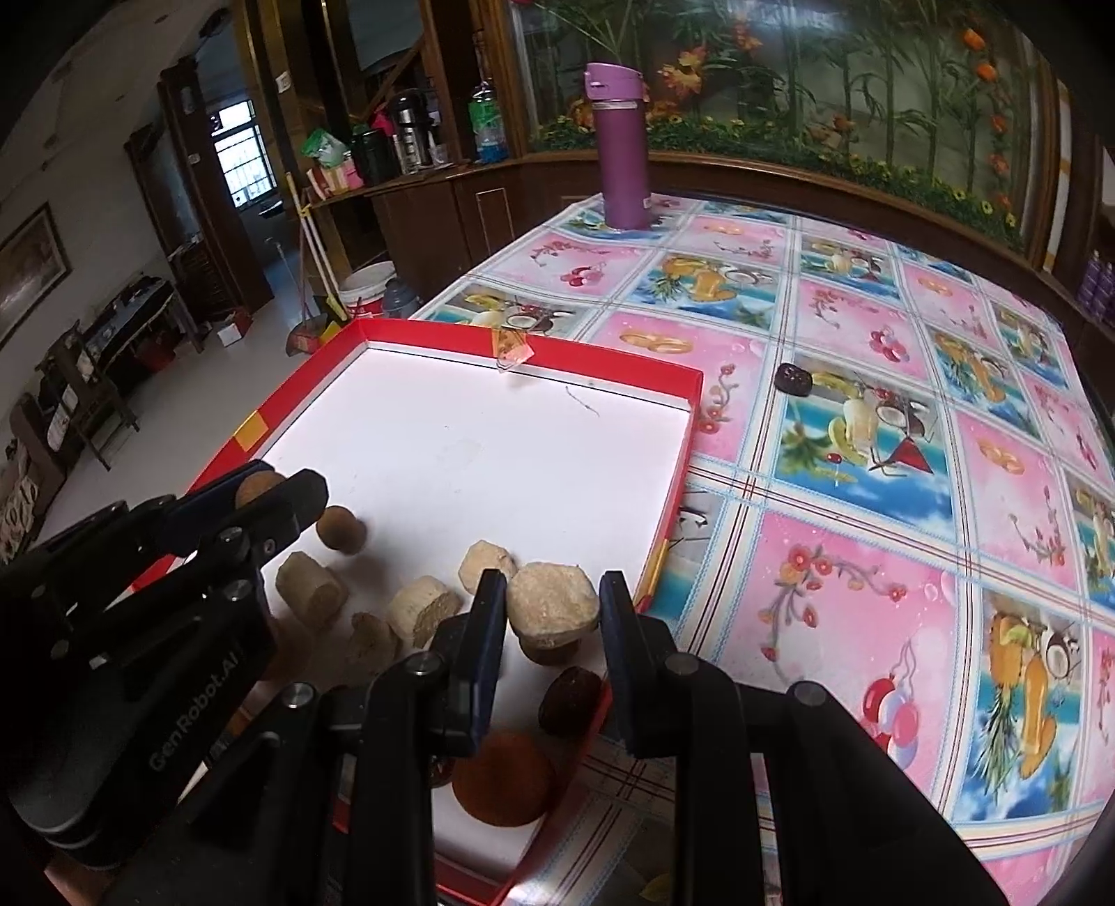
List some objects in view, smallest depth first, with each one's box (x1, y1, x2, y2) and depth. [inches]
1. brown round object: [452, 731, 556, 827], 4.1 in
2. brown round object: [235, 470, 286, 509], 4.8 in
3. brown round object: [538, 666, 603, 739], 5.1 in
4. brown round object: [519, 638, 580, 666], 6.0 in
5. small dark brown object: [773, 362, 813, 397], 9.2 in
6. purple water bottle: [585, 62, 652, 230], 15.2 in
7. green plastic bottle: [468, 79, 509, 164], 41.4 in
8. white bucket: [339, 261, 396, 318], 62.9 in

